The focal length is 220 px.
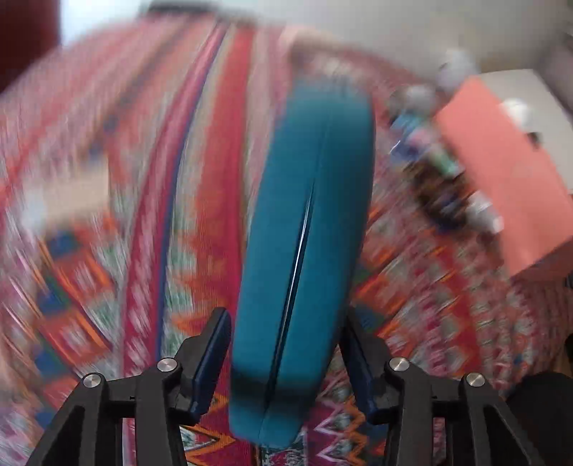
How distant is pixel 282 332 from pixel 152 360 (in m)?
0.102

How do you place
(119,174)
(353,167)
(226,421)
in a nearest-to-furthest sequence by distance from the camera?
1. (353,167)
2. (226,421)
3. (119,174)

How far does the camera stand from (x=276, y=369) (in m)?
0.071

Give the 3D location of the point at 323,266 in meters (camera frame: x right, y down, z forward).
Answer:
(0.013, 0.008, 0.070)

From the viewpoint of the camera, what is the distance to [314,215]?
7.0cm

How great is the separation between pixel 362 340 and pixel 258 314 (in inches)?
1.69

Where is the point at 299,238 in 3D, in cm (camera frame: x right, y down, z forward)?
(0.5, -0.1, 7.0)

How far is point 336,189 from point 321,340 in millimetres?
51

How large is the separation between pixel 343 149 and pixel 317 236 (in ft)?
0.101

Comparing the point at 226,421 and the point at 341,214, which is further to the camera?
the point at 226,421

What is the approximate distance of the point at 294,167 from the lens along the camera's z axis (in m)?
0.072

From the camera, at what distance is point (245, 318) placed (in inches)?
2.95

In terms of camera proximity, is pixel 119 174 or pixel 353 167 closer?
pixel 353 167

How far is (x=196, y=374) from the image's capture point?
62 millimetres

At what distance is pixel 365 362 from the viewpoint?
0.221ft

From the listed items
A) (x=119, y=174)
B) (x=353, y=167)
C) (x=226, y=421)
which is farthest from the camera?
(x=119, y=174)

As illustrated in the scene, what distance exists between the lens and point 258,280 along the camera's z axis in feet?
0.243

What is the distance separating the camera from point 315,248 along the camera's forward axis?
0.070 m

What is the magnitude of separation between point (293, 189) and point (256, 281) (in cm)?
3.3

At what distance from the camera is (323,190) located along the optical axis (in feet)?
0.228

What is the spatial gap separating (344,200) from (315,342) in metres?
0.049

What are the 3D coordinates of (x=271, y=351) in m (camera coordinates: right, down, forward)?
(-0.004, 0.038, 0.071)
